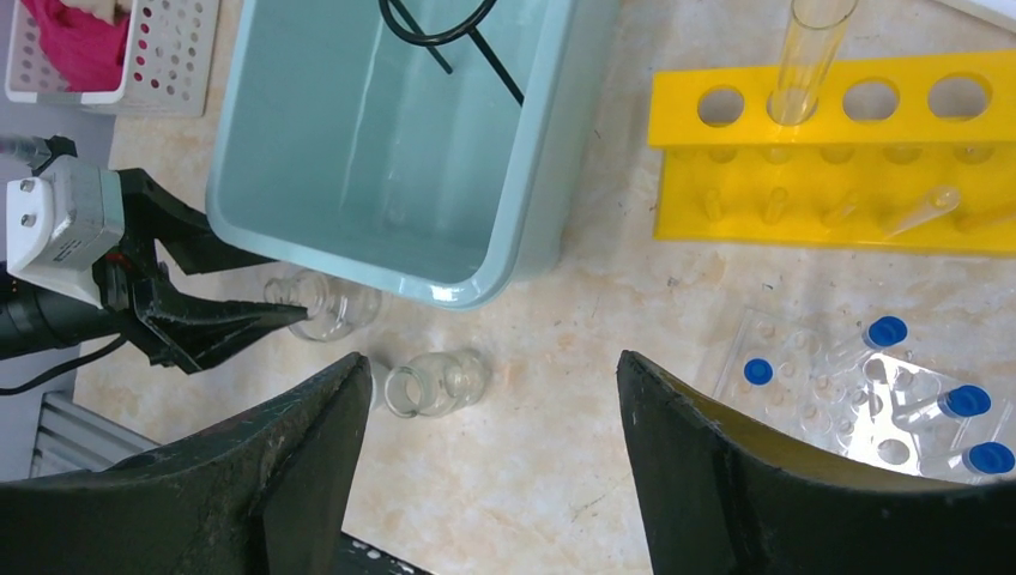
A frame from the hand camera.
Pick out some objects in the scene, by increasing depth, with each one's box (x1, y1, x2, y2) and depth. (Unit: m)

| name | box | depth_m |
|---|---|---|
| clear test tube | [769, 0, 859, 126] | 0.161 |
| clear test tube | [883, 186, 962, 237] | 0.222 |
| clear test tube | [893, 385, 991, 431] | 0.223 |
| clear test tube | [919, 442, 1016, 483] | 0.285 |
| black ring stand | [379, 0, 524, 105] | 0.286 |
| yellow test tube rack | [648, 52, 1016, 255] | 0.288 |
| clear glass cup | [385, 350, 491, 418] | 0.340 |
| light blue plastic bin | [206, 0, 618, 309] | 0.407 |
| white plastic basket | [5, 0, 219, 116] | 0.494 |
| pink cloth | [22, 0, 131, 92] | 0.497 |

